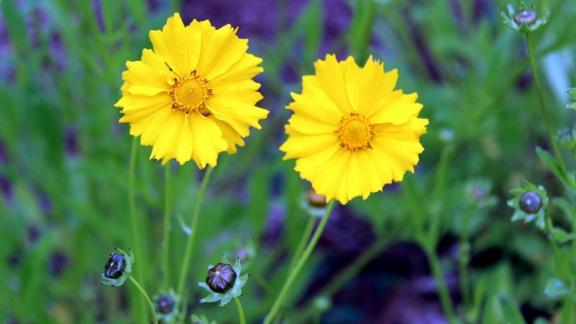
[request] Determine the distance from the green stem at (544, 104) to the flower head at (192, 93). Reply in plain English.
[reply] roughly 12.7 centimetres
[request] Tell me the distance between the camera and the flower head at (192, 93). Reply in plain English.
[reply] About 38.6 centimetres from the camera.
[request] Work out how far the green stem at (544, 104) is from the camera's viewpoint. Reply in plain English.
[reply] I'd say 40.9 centimetres.
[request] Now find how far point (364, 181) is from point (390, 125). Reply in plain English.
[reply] About 2.1 centimetres apart.
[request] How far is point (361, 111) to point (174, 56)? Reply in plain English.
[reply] About 6.5 centimetres.
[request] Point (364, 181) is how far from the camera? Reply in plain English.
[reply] It's roughly 38.4 centimetres from the lens.
